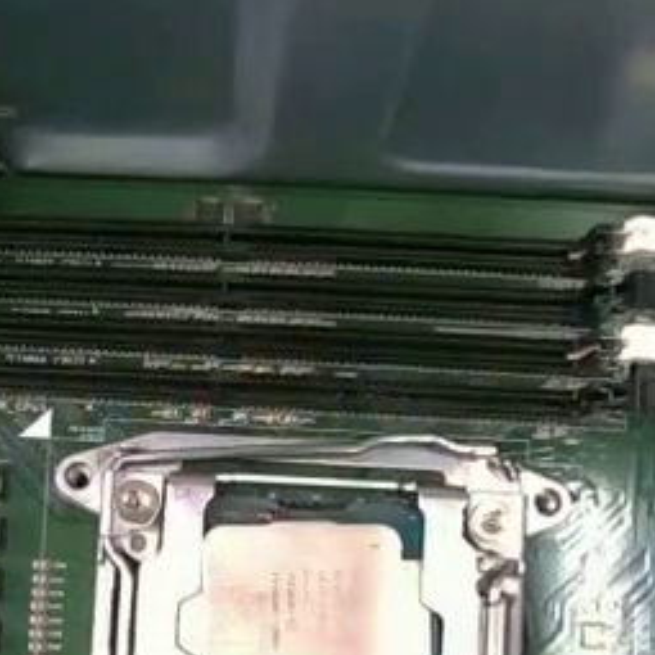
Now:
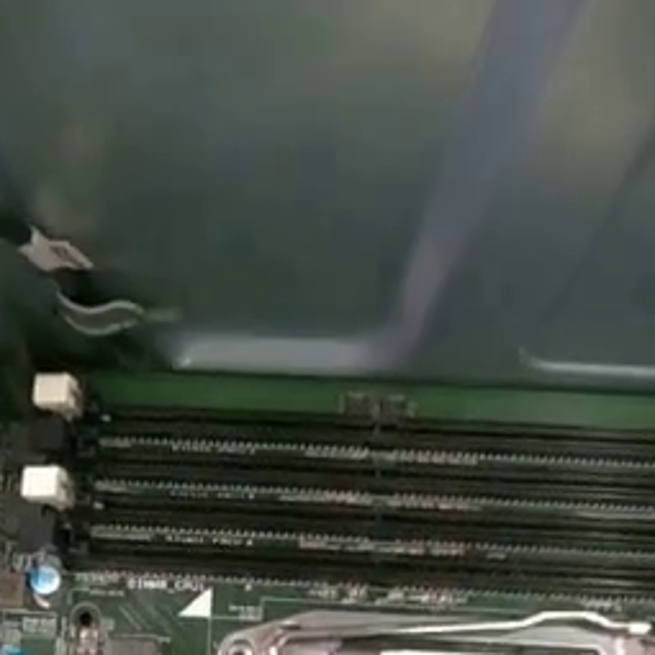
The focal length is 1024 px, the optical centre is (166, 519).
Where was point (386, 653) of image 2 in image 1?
[223, 477]
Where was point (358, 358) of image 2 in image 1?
[208, 158]
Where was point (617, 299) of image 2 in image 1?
[473, 96]
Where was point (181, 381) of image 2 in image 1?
[28, 184]
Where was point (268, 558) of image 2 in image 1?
[111, 378]
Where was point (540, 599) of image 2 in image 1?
[390, 419]
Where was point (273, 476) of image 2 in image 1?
[119, 290]
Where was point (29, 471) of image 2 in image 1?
out of view
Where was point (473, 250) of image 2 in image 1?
[300, 43]
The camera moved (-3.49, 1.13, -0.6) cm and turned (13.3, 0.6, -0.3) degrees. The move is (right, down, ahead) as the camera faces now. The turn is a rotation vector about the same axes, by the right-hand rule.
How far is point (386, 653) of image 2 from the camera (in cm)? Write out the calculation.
Match in image 1: (223, 477)
Lens distortion: small
With the camera's turn undone = (223, 477) rotated by (-13.3, -0.6, 0.3) degrees = (213, 717)
Disparity in x = 213 - 386 = -173 px
Pixels from centre = 213 - 166 = 47 px
Depth = (focal length * move right - pixels from centre * move ahead) / disparity = (1024 * (-3.49) - 47 * (-0.6)) / (-173) = (-3573.76 - (-28.2)) / (-173) = -3545.56 / (-173) = 20.5 cm
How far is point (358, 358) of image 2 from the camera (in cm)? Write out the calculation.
Match in image 1: (208, 158)
Lens distortion: small
With the camera's turn undone = (208, 158) rotated by (-13.3, -0.6, 0.3) degrees = (197, 409)
Disparity in x = 197 - 358 = -161 px
Pixels from centre = 197 - 166 = 31 px
Depth = (focal length * move right - pixels from centre * move ahead) / disparity = (1024 * (-3.49) - 31 * (-0.6)) / (-161) = (-3573.76 - (-18.6)) / (-161) = -3555.16 / (-161) = 22.1 cm
